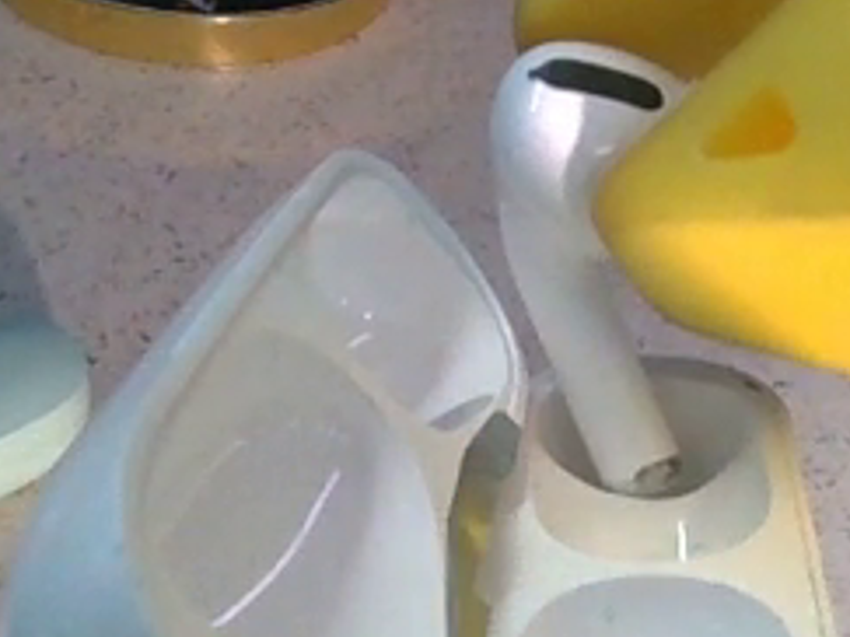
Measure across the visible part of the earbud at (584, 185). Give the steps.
Actual size: about 2.6 cm
Endpoints: (582, 431), (586, 46)
Size in pixels = sqrt((586 - 582)^2 + (431 - 46)^2) = 385 px
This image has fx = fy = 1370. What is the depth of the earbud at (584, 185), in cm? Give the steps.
Distance from the camera = focal length * actual size / size in pixels = 1370 * 2.6 / 385 = 9.3 cm
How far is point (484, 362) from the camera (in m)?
0.089
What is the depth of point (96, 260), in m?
0.401
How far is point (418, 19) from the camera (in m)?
0.543
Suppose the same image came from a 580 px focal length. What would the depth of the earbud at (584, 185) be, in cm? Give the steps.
Distance from the camera = focal length * actual size / size in pixels = 580 * 2.6 / 385 = 3.9 cm
